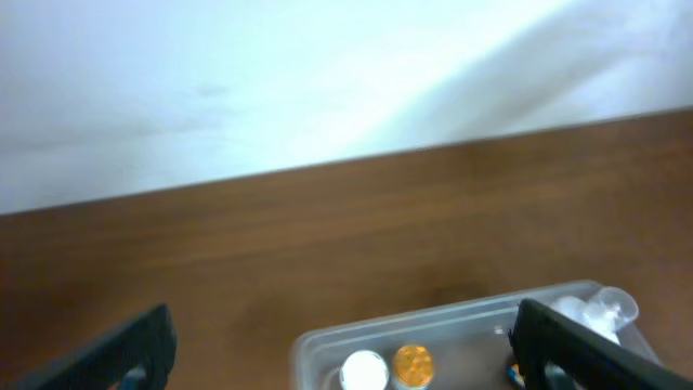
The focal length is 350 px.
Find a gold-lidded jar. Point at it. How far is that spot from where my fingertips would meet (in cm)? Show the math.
Where the fingertips would meet: pixel (344, 320), depth: about 9.5 cm
Gold-lidded jar: pixel (413, 362), depth: about 35.8 cm
Forward = object depth - fingertip depth = 35.8 - 9.5 = 26.3 cm
Right of the fingertips: about 6.8 cm
Down from the fingertips: about 13.6 cm
Distance = sqrt(forward^2 + right^2 + down^2) = sqrt(26.3^2 + 6.8^2 + 13.6^2) = 30.4 cm
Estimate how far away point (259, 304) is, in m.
0.462
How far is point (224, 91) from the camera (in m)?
0.482
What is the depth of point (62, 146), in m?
0.504
